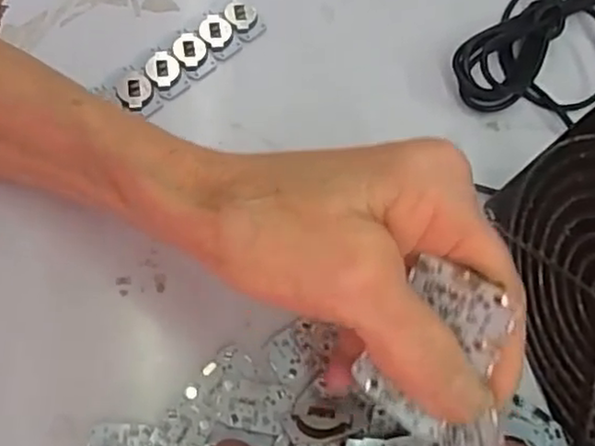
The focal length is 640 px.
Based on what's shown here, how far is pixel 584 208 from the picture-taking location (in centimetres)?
24.3

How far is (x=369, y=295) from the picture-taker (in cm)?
17.3

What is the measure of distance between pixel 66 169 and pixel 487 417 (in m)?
0.156

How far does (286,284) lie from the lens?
0.178 metres

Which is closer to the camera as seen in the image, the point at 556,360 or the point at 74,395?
the point at 74,395

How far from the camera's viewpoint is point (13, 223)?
10.36 inches

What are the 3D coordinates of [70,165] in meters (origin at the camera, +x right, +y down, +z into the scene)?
(-0.083, -0.021, 0.220)

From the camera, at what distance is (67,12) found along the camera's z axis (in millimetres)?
311

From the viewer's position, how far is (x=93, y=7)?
1.036 feet

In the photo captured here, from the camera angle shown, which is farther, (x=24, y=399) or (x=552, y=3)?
(x=552, y=3)

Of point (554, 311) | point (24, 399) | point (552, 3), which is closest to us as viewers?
point (24, 399)

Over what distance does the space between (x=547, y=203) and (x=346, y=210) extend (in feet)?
0.382

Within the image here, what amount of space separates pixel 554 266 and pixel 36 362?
0.667ft

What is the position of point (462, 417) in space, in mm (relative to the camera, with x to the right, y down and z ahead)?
(44, 54, 197)

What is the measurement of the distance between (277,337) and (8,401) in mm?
108

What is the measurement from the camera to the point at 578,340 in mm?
259

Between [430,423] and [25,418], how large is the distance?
0.483 ft

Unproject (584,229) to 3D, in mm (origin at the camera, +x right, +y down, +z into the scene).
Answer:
(97, 1, 246)

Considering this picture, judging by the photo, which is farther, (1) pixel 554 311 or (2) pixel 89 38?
(2) pixel 89 38

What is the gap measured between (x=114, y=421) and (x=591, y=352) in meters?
0.174

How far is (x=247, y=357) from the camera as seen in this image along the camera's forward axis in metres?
0.261

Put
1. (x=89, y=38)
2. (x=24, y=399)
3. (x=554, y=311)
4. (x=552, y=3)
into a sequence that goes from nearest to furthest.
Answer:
(x=24, y=399) < (x=554, y=311) < (x=89, y=38) < (x=552, y=3)

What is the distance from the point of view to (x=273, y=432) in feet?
0.825
